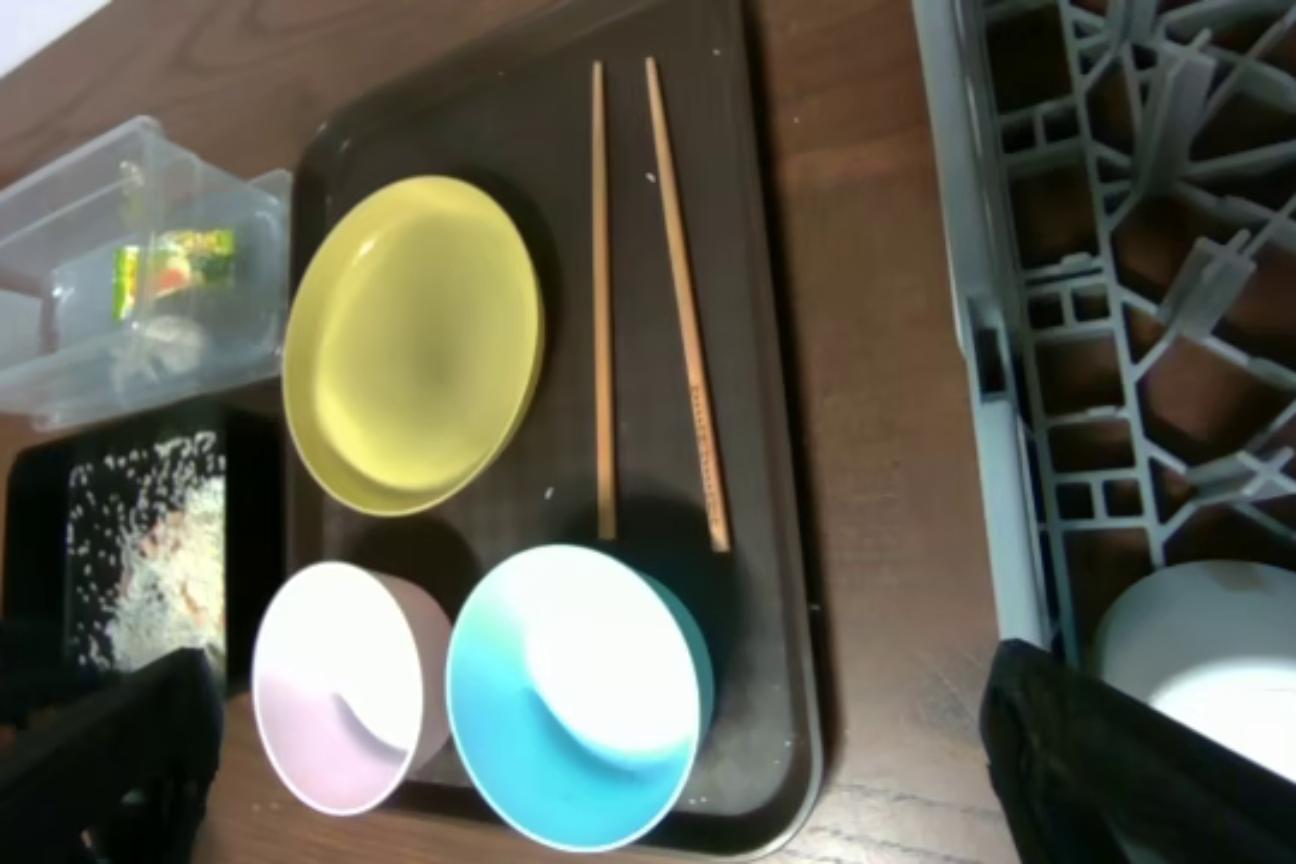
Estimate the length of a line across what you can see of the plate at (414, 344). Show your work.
Real size ≈ 18.2 cm
Opposite edges: (412, 178), (412, 512)
Apparent size = 512 - 178 = 334 px
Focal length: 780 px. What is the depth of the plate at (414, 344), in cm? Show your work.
Distance = focal length · real size / apparent size = 780 · 18.2 / 334 = 42.5 cm
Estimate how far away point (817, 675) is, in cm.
30.7
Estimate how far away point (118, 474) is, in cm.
57.9
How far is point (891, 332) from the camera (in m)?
0.310
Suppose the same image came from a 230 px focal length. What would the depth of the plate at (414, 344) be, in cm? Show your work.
Distance = focal length · real size / apparent size = 230 · 18.2 / 334 = 12.5 cm
